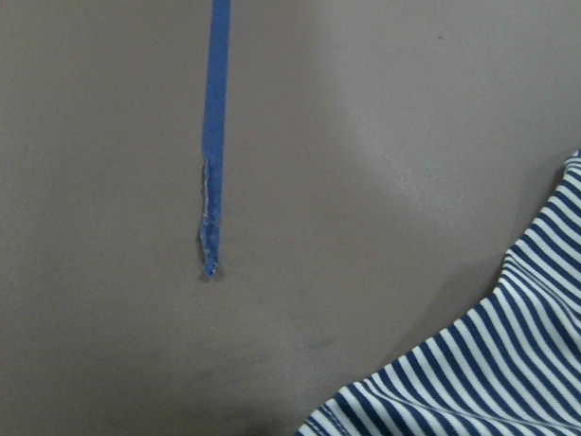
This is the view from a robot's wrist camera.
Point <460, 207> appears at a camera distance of 20 cm.
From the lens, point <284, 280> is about 18 cm away.
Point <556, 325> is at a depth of 17 cm.
